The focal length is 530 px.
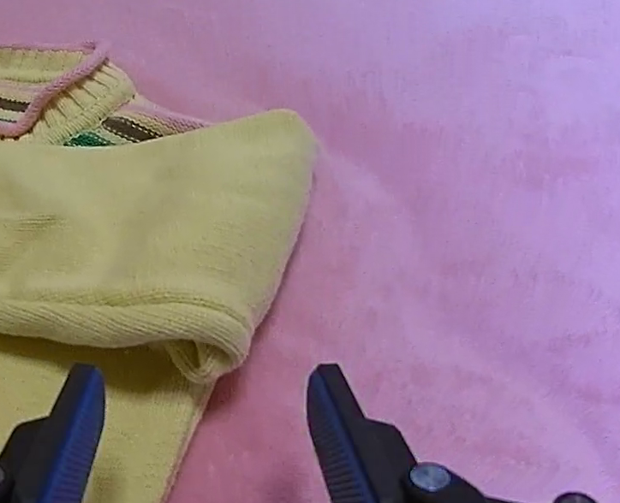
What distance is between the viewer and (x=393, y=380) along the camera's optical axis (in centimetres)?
18.5

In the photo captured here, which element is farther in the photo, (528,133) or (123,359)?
(528,133)

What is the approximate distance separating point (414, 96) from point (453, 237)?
10.0 cm

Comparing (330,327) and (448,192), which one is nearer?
(330,327)

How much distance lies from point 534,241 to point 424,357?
0.291ft

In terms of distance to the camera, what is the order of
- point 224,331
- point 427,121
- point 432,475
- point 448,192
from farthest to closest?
point 427,121 > point 448,192 > point 224,331 > point 432,475

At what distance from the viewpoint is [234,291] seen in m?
0.169

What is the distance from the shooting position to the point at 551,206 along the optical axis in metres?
0.251

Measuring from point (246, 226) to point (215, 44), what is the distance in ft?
0.522

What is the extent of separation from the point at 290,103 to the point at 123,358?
16.2 centimetres

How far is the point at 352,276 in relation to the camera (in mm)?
209

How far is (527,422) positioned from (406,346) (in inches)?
2.30

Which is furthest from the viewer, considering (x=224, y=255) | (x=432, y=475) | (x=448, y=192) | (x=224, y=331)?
(x=448, y=192)

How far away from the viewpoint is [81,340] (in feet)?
0.509

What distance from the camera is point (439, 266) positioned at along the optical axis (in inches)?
8.64

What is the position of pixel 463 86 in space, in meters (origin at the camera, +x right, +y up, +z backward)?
(0.098, 0.099, -0.303)

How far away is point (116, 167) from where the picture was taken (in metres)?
0.206

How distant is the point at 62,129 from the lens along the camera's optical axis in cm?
21.6

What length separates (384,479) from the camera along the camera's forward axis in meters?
0.084

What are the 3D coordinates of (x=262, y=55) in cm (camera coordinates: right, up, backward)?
(-2.5, 11.5, -29.2)

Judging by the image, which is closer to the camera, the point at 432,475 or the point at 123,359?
the point at 432,475

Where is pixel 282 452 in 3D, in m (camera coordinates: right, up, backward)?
(-0.007, -0.065, -0.162)

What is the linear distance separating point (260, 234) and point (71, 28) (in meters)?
0.216
